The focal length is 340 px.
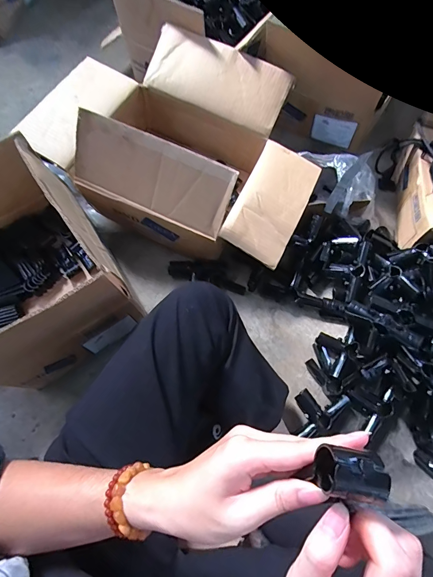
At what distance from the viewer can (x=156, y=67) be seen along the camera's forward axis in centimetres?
75.3

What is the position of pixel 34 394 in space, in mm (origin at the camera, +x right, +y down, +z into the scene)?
(-376, 219, 697)

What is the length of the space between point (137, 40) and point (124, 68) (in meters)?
0.201

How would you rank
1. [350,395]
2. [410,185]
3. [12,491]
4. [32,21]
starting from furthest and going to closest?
1. [32,21]
2. [410,185]
3. [350,395]
4. [12,491]

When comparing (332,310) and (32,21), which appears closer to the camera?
(332,310)

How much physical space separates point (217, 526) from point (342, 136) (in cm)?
88.4

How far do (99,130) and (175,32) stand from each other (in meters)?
0.340

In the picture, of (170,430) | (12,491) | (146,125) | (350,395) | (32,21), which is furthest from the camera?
(32,21)

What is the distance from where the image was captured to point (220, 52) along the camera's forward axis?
0.737 metres

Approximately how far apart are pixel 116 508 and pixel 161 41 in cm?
87.8

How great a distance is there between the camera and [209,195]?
612mm

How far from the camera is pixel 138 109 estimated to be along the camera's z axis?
0.802 meters

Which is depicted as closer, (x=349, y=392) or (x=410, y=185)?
(x=349, y=392)

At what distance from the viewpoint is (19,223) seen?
0.698 m

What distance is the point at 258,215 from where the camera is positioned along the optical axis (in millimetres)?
674

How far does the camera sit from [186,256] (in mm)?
754

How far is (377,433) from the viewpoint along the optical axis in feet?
2.025

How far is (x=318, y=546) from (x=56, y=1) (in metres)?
1.696

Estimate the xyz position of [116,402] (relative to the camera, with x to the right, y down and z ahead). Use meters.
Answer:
(-0.135, 0.154, 0.454)

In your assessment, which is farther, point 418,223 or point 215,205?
point 418,223

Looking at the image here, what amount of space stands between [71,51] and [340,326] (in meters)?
1.183

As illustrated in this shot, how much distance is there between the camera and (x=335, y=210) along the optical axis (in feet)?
2.324

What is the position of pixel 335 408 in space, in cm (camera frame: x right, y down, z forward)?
(22.0, 22.1, 62.1)
